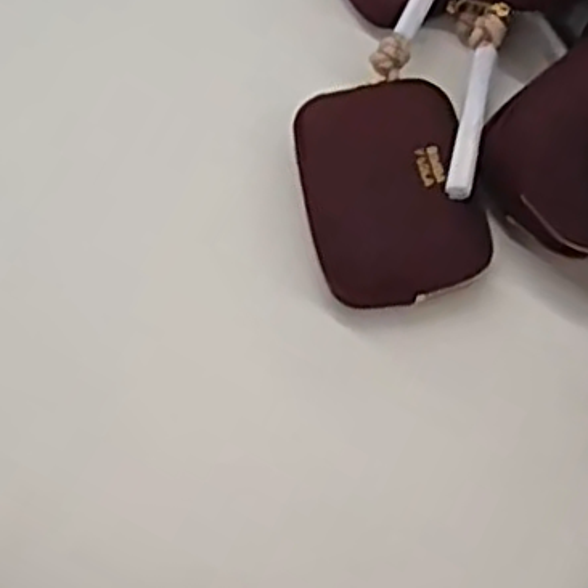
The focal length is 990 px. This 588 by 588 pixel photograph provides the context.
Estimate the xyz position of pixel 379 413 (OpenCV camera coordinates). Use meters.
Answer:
(0.042, 0.058, 0.485)

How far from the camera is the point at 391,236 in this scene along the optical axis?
0.458m

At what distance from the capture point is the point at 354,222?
1.523 feet

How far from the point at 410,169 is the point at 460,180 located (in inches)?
1.00

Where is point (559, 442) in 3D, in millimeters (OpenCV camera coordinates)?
(122, 68, 452)

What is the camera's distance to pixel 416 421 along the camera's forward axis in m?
0.479

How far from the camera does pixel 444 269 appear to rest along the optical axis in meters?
0.453

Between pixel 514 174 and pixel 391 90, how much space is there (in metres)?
0.090

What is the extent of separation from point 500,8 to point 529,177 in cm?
10.8

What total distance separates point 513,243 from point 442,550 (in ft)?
0.486

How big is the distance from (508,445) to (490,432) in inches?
0.40

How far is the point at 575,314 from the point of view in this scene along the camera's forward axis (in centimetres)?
45.9

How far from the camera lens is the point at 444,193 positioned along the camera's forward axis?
0.460m

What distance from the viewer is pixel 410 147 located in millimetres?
472

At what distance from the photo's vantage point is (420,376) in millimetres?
479

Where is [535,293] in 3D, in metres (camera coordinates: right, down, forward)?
(0.116, 0.000, 0.466)

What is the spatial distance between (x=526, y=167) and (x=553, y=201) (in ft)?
0.065

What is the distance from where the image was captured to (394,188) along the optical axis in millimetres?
465
